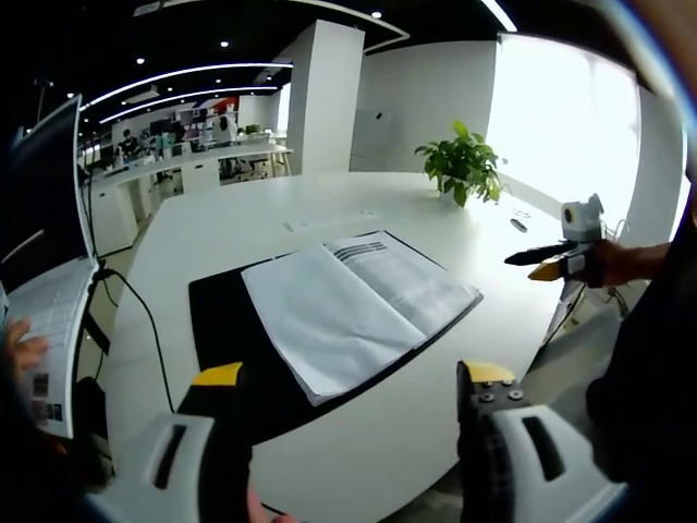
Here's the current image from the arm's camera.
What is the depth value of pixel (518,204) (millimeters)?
1334
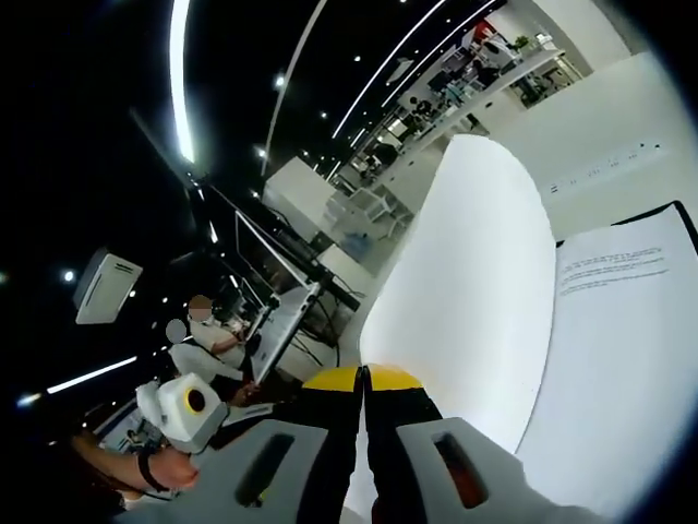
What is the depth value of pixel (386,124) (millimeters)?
4432
